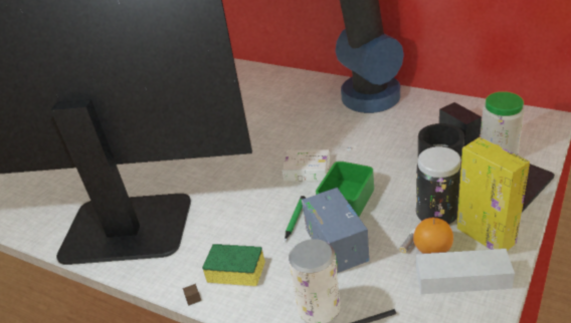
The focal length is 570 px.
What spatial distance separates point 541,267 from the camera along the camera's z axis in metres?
1.499

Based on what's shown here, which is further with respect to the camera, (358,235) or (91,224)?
(91,224)

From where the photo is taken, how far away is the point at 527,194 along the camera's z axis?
1011mm

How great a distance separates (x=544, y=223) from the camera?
37.71 inches

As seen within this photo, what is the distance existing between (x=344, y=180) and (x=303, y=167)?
0.085 metres

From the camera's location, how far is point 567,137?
1.143 metres

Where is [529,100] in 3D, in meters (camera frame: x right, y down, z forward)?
(0.546, -0.137, 1.249)

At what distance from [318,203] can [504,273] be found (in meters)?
0.318

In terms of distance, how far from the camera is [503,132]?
1055mm

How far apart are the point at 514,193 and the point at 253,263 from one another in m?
0.421

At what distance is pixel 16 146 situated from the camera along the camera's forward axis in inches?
38.80

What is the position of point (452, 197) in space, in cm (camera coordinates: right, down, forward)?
(28.2, 6.0, 94.5)

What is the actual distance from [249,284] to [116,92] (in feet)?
1.208

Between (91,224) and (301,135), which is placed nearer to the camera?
(91,224)

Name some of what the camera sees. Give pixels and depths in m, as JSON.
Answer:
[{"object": "box", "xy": [306, 166], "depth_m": 1.132}, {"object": "jar", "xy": [503, 120], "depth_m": 1.041}, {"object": "tray", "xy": [350, 183], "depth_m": 1.112}]

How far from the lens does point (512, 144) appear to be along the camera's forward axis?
107.3cm

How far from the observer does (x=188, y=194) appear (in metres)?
1.155
